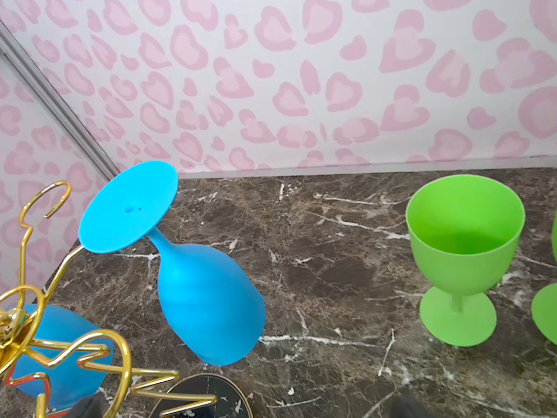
1. If the gripper must move toward the green cup @ (464, 211), should it shift left or right in this view? Return JSON.
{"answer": "right"}
2. Of the gripper's right or left sides in the wrist camera view, which one has the thin blue disc @ (132, 203)? Return JSON.
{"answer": "left"}
3. If objects are stored in an array ordered by image column, with index 0 at the left, which gets the last index: the thin blue disc @ (132, 203) or the green cup @ (464, 211)? Return JSON.
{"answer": "the green cup"}
